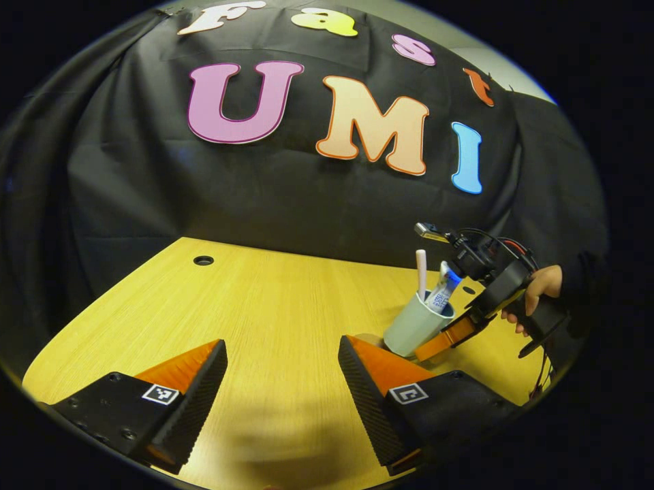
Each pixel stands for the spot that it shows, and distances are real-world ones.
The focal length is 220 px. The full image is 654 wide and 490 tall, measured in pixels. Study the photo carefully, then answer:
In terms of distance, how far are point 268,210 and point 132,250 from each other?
0.476 meters

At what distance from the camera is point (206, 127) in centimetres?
41.7

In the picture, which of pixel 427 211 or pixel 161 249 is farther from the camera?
pixel 427 211

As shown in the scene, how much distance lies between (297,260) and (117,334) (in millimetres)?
521

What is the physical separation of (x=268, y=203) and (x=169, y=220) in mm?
308

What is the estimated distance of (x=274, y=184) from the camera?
0.559m

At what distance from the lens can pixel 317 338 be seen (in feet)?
1.196

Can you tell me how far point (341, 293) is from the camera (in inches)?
21.16

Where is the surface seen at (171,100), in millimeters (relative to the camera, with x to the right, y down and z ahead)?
(-374, -446, 336)

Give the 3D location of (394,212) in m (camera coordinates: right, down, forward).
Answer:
(0.219, -0.117, 0.674)

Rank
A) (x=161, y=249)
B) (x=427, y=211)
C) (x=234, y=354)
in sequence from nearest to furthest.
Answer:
(x=234, y=354) < (x=161, y=249) < (x=427, y=211)

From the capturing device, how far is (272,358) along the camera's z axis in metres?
0.292

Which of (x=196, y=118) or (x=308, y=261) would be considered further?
(x=308, y=261)

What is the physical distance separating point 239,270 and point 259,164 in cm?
32.1

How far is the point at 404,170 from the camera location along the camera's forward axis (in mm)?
617

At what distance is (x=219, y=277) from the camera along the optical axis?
1.504 feet

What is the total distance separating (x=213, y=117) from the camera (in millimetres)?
408

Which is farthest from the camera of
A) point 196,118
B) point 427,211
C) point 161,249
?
point 427,211

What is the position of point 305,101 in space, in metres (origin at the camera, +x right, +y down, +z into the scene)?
(-0.033, -0.427, 0.456)

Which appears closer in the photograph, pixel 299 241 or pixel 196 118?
pixel 196 118

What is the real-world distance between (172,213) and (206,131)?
29.0cm

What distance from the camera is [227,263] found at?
52.2 cm

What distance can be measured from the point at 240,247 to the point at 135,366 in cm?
50.1
